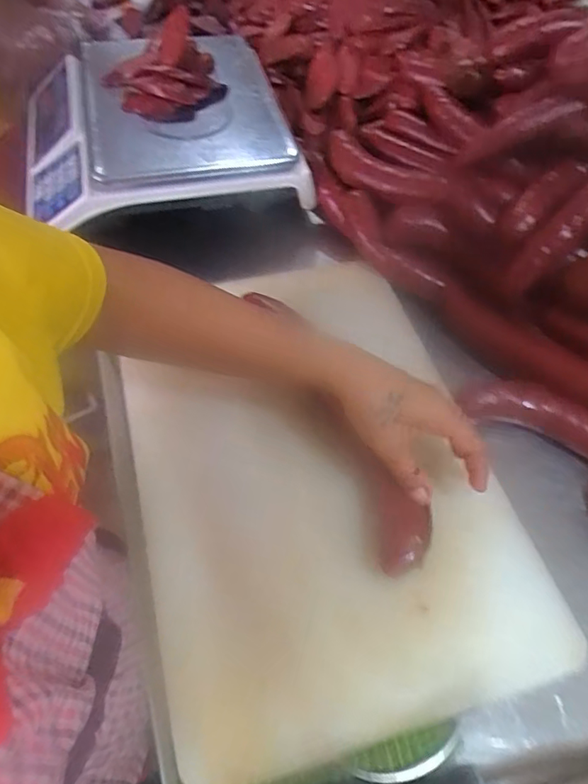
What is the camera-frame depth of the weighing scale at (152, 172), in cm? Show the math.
Opposite edges: (25, 174), (311, 174)
Real span across the view ~ 38.2 cm
Span in the image = 311 - 25 = 286 px
Focal length ~ 540 px
Depth = focal length * real span / span in the image = 540 * 38.2 / 286 = 72.1 cm
